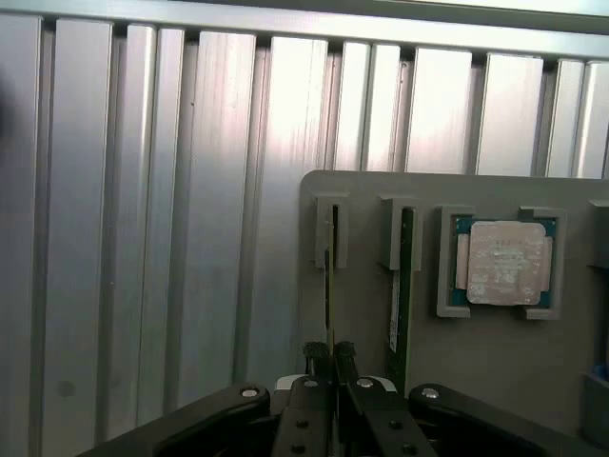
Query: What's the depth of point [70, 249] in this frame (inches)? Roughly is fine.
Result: ~8 inches.
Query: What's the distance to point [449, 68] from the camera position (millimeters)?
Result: ~205 millimeters.
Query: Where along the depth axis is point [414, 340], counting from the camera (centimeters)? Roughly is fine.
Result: ~20 centimeters.
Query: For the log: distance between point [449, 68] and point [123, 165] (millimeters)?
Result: ~189 millimeters.
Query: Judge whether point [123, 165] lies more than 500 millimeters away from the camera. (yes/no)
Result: No.
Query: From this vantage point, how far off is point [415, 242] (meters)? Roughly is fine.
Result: ~0.18 meters.
